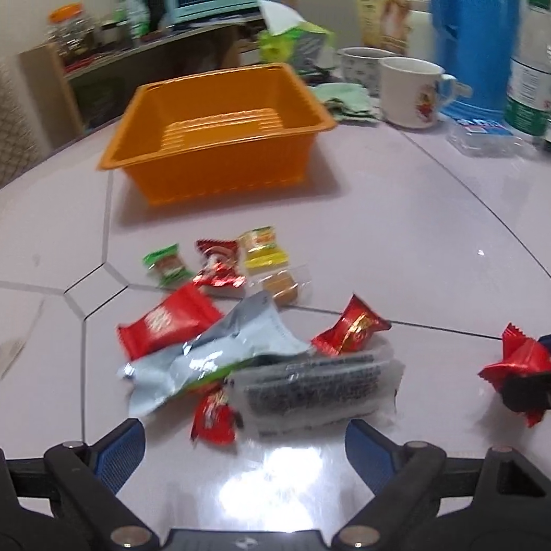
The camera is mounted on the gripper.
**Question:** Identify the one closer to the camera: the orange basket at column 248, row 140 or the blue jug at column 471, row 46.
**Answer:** the orange basket

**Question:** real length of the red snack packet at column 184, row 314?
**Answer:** about 0.063m

